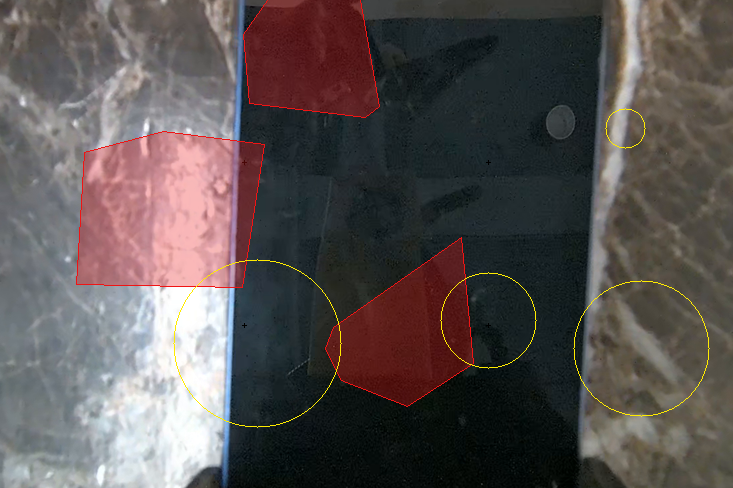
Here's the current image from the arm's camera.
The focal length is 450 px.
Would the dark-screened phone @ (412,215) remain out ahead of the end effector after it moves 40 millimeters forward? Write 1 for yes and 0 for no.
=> 0
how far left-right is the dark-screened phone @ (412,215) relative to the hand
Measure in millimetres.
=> 4 millimeters to the right
